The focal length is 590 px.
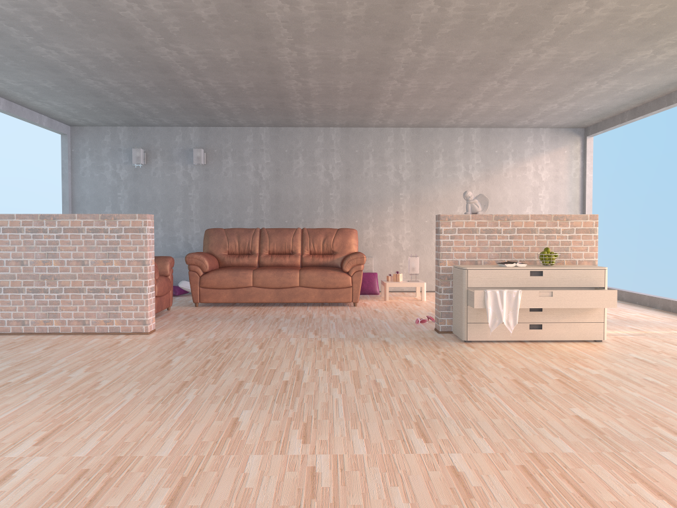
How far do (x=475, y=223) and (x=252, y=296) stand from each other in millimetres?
3043

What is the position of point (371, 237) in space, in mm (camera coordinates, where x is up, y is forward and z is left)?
(244, 8818, -502)

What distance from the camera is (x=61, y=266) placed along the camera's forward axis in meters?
5.12

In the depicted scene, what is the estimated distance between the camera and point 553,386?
3.40m

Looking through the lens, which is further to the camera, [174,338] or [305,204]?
[305,204]

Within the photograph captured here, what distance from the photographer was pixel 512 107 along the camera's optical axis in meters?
7.37

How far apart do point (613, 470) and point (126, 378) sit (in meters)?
2.71

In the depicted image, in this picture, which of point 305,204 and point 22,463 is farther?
point 305,204

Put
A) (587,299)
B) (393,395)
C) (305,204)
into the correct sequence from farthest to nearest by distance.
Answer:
1. (305,204)
2. (587,299)
3. (393,395)

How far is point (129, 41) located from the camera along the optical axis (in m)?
4.83

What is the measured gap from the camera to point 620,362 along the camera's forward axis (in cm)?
405

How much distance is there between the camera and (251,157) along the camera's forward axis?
874cm

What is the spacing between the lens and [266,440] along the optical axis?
2518 millimetres

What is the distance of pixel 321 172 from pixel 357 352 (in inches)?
190

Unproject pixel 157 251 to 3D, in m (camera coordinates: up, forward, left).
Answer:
(0.03, 8.76, 2.71)

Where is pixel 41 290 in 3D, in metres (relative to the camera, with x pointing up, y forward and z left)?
(-0.31, 5.12, 2.59)

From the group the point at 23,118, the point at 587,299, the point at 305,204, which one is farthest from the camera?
the point at 305,204

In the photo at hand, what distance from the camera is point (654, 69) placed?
565 cm

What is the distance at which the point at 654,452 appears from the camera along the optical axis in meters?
2.37

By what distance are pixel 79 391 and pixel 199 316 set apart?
9.77 ft

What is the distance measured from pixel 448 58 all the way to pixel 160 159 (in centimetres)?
500

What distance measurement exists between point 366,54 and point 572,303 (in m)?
2.74
